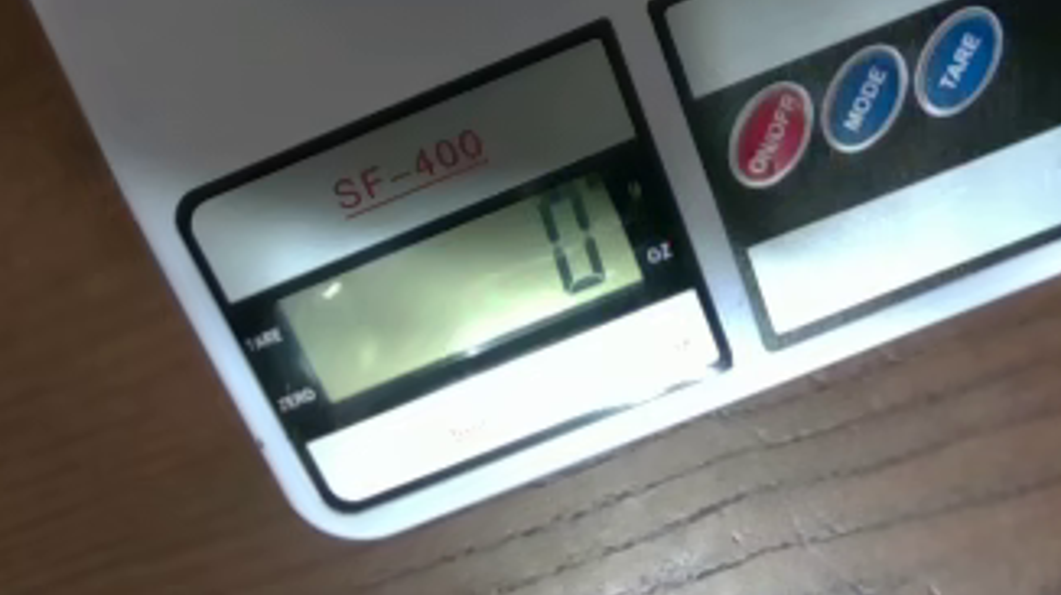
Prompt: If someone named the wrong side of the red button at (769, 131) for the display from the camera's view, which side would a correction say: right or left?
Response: left

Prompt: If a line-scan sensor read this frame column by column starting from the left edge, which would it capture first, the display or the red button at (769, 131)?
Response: the display

